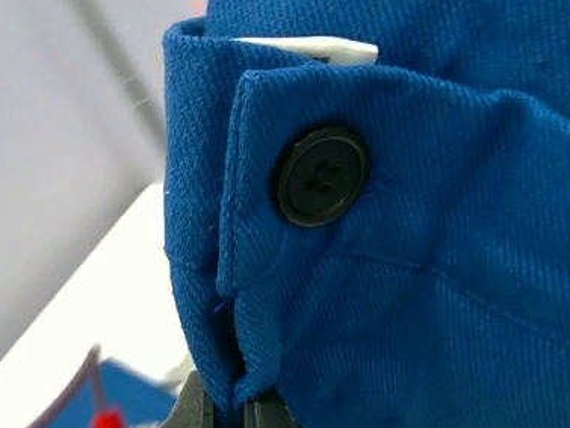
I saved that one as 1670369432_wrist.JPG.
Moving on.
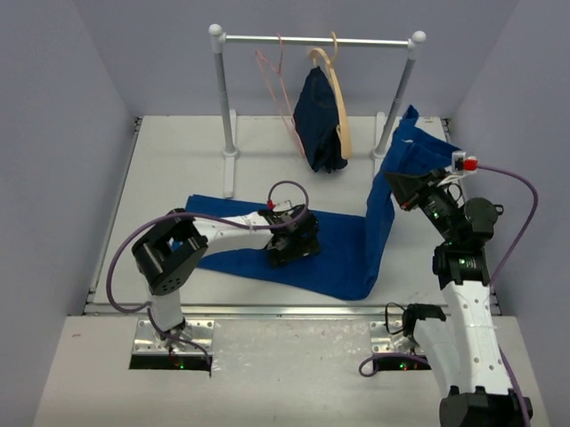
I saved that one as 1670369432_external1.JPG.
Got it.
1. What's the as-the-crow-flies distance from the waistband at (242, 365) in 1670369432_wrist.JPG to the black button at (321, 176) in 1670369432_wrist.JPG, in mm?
41 mm.
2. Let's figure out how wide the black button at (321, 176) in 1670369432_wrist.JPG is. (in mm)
21 mm.
